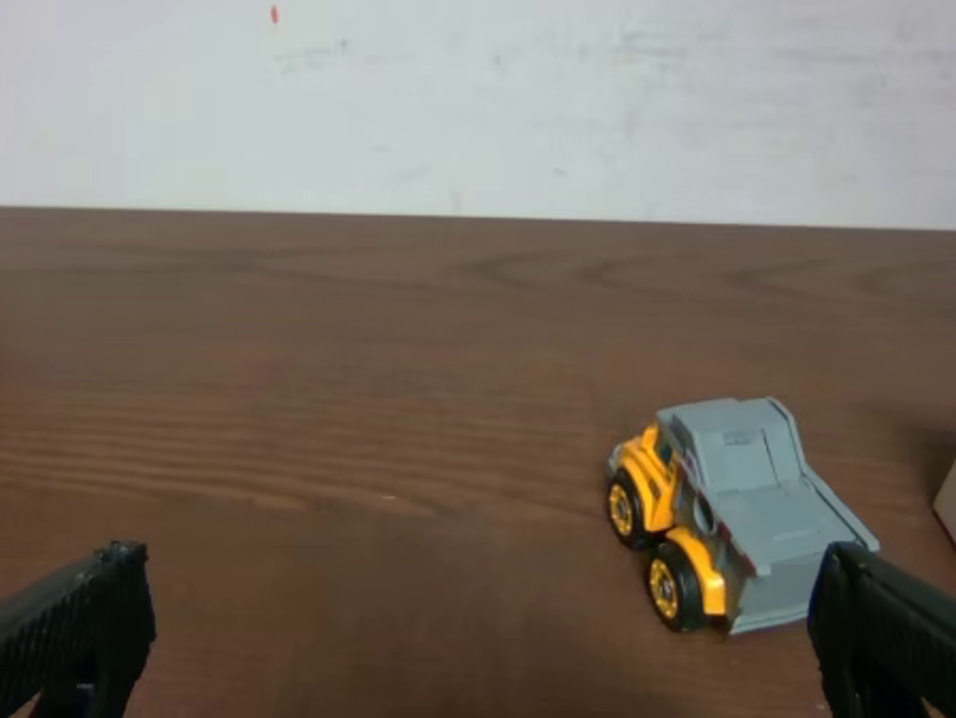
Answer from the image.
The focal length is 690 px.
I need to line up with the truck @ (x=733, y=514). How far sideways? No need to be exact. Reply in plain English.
The side offset from the fingertips to the truck @ (x=733, y=514) works out to 9 centimeters to the right.

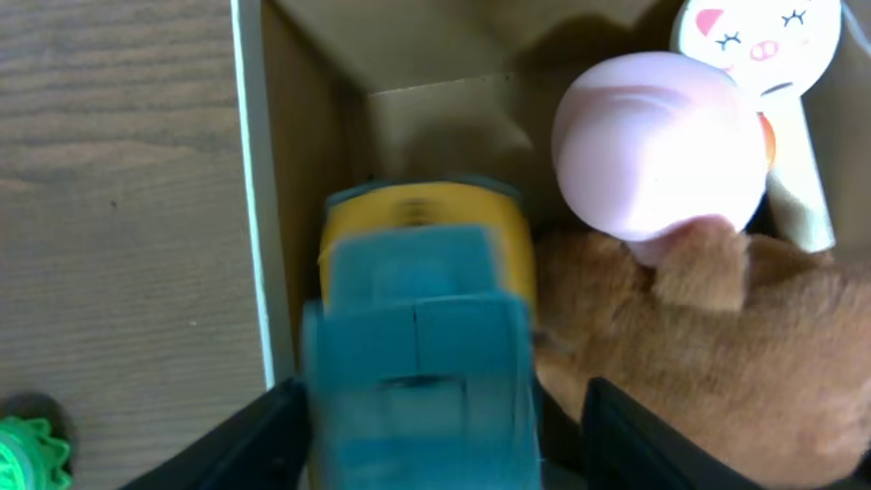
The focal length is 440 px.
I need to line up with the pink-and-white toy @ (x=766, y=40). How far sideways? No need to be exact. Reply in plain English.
The side offset from the fingertips to the pink-and-white toy @ (x=766, y=40) works out to 10 centimeters to the right.

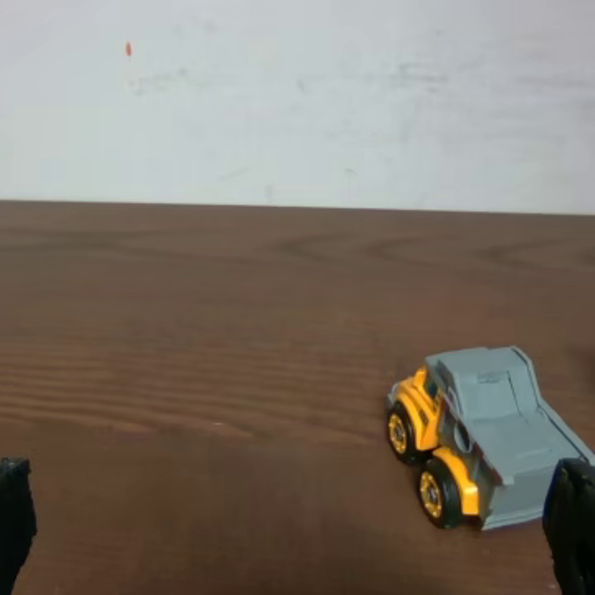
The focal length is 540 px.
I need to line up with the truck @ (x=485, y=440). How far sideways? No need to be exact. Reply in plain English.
The side offset from the fingertips to the truck @ (x=485, y=440) works out to 9 centimeters to the right.

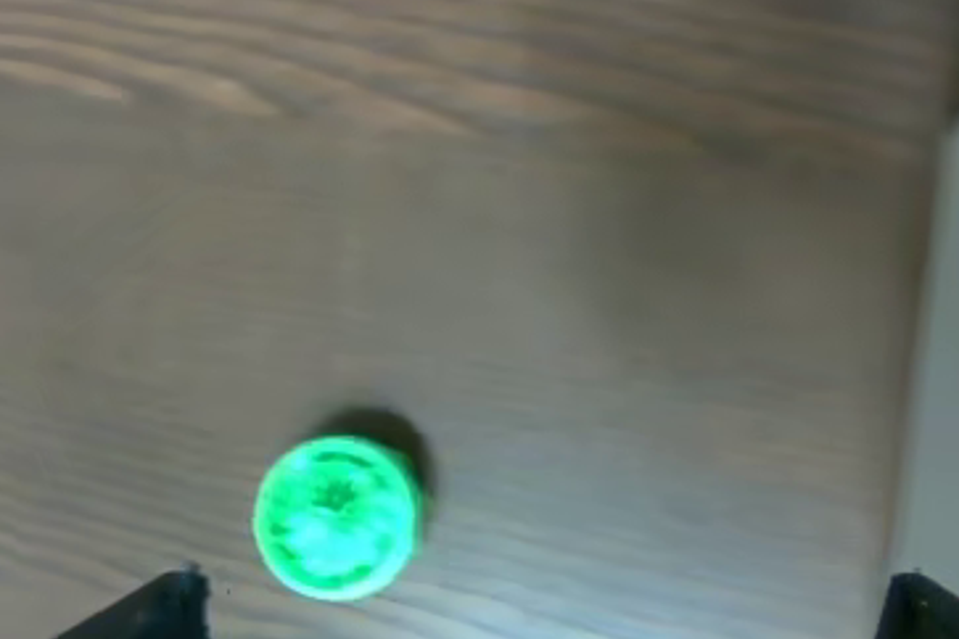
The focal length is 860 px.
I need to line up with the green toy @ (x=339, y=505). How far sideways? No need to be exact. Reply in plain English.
The side offset from the fingertips to the green toy @ (x=339, y=505) works out to 6 centimeters to the left.

